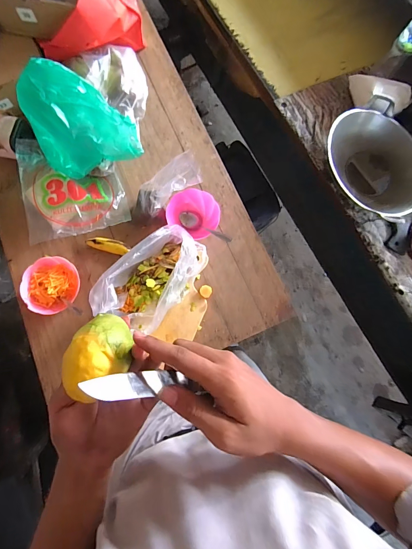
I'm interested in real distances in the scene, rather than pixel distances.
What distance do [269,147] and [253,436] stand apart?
125.5 centimetres

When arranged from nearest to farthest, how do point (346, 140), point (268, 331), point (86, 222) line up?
1. point (86, 222)
2. point (346, 140)
3. point (268, 331)

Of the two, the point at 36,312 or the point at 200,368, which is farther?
the point at 36,312

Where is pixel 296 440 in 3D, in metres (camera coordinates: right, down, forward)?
(0.084, 0.154, 0.311)

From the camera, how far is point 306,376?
153.5cm

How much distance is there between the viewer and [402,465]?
35.9 cm

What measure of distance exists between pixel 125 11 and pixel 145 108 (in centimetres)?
23.4

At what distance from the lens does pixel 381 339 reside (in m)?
1.26

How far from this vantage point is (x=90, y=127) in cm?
63.4

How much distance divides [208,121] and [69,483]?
1789mm

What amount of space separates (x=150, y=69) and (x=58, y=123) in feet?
1.28

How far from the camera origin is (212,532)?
0.841 ft

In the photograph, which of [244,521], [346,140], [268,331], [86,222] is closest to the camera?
[244,521]

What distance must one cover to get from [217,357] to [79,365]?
5.08 inches

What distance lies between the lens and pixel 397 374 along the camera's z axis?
4.169ft

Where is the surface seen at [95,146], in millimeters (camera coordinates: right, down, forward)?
(-252, -294, 641)

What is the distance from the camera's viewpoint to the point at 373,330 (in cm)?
127.1

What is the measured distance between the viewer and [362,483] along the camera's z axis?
33.4cm

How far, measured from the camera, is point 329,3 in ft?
3.36

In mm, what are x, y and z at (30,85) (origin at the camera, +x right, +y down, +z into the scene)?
(-357, -386, 551)

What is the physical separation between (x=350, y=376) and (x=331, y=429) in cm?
136.5

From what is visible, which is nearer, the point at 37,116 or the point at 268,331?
the point at 37,116

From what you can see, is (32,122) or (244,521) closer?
(244,521)
